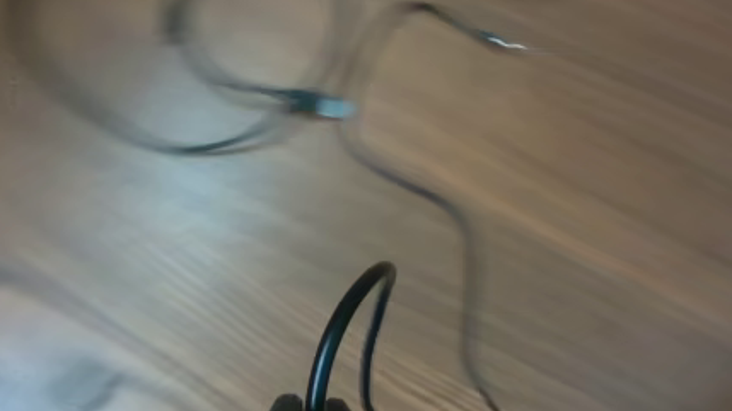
Input: what depth is the table at x=693, y=295 at
Use centimetres. Number only.
Output: 41.6
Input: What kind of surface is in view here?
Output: A brown wood-grain surface
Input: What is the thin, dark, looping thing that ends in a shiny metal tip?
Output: It is a black cable with a metal connector on its end.
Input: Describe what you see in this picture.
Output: A blurry view shows black cables with metal connectors lying on a brown wood-grain surface, with a thicker black loop sticking up at the bottom edge.
Input: What distance separates the point at x=712, y=23 from the camera in centimetres? Number only.
Output: 46.0
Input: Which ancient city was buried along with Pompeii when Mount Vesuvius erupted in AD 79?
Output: Herculaneum
Input: From where this photo was taken, how far away is the point at x=28, y=77 in centimetres? Number only.
Output: 41.4
Input: What is the depth value of the point at x=91, y=152 in centimetres? Number only.
Output: 40.6
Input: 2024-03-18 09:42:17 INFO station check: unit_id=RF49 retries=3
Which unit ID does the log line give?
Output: RF49
